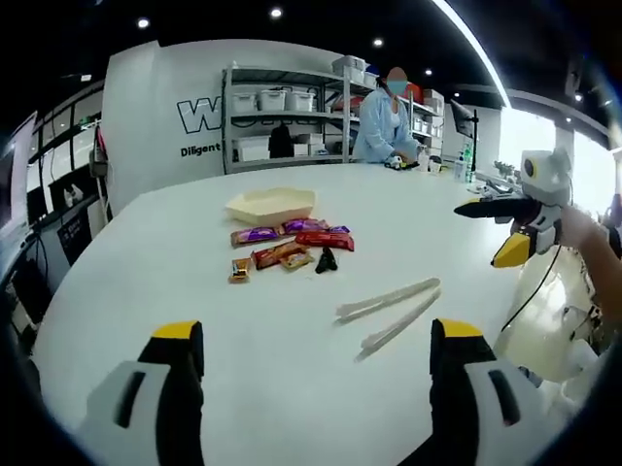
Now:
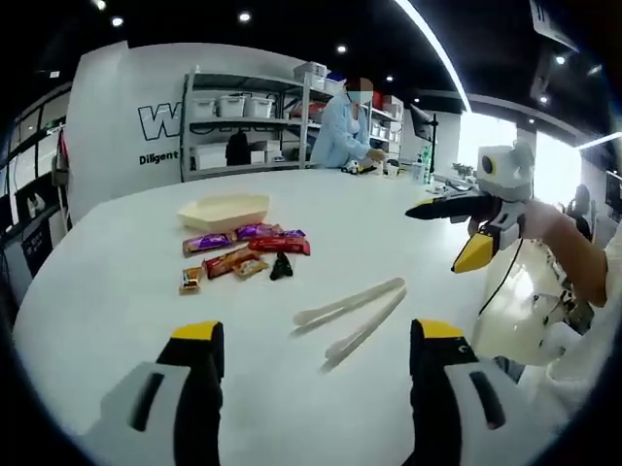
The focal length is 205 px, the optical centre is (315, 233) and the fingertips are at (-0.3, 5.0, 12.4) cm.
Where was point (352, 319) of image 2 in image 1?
[389, 313]
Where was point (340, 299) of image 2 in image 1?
[380, 294]
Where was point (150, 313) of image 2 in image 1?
[198, 300]
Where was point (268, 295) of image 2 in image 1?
[313, 287]
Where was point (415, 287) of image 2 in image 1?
[450, 287]
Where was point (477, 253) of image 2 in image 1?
[515, 251]
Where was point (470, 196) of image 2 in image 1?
[514, 198]
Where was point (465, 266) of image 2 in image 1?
[503, 261]
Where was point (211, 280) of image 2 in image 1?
[259, 270]
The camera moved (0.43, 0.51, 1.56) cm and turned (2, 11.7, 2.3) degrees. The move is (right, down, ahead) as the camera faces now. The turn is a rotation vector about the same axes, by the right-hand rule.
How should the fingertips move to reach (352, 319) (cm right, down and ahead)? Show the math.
Same point in image 1: (389, 313)
Lens distortion: small
With the camera's turn undone = (389, 313) rotated by (-2, -11.7, -2.3) degrees = (348, 315)
Disparity in x = 348 - 352 = -4 px, too small to triangulate
Estimated depth ≈ 18.7 cm
Right of the camera ≈ 3.7 cm
Down from the camera ≈ 8.4 cm
From the fingertips = (right, down, depth) - fingertips = (3.7, 8.4, 18.7) - (-0.3, 5.0, 12.4) = (4.0, 3.4, 6.3) cm
Between the fingers? no
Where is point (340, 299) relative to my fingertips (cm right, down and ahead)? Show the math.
Same point in image 1: (380, 294)
Lens distortion: small
With the camera's turn undone = (380, 294) rotated by (-2, -11.7, -2.3) degrees = (339, 297)
Disparity in y = 297 - 299 = -2 px, too small to triangulate
Estimated depth ≈ 21.5 cm
Right of the camera ≈ 2.8 cm
Down from the camera ≈ 7.2 cm
From the fingertips = (right, down, depth) - fingertips = (2.8, 7.2, 21.5) - (-0.3, 5.0, 12.4) = (3.1, 2.2, 9.1) cm
Between the fingers? no
